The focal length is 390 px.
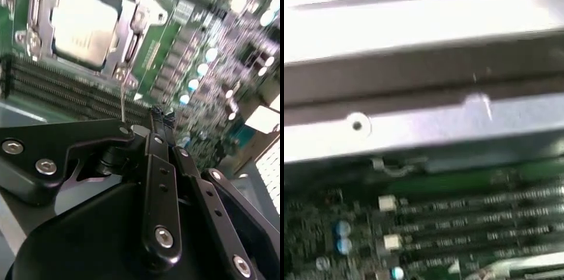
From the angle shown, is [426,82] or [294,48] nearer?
[426,82]

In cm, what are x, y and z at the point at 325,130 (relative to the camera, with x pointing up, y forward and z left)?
(0.2, 7.3, 1.9)

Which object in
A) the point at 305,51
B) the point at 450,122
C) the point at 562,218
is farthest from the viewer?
the point at 305,51

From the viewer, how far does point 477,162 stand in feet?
0.72

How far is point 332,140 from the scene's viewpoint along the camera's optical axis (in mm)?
73

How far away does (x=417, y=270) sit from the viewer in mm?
209

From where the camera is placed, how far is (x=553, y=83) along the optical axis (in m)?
0.07

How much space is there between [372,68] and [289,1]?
0.716 ft

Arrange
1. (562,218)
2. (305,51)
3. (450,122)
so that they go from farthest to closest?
(305,51) > (562,218) > (450,122)

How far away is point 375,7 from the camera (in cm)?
26.2

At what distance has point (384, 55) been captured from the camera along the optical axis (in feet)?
0.24

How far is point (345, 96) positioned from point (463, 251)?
159mm

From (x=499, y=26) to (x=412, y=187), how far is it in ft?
0.41

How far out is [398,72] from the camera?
74mm

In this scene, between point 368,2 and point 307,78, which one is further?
point 368,2

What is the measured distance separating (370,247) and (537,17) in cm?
18.5

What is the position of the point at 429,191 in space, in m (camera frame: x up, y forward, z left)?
(-0.029, 0.217, -0.003)

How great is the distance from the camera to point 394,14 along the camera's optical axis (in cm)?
26.1

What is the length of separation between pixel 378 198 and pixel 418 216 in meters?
0.03

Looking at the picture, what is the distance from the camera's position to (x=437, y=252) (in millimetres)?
211

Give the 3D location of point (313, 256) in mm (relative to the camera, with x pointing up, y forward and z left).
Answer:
(-65, 210, 62)

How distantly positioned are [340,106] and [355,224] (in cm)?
15.2

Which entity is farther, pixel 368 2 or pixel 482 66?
pixel 368 2
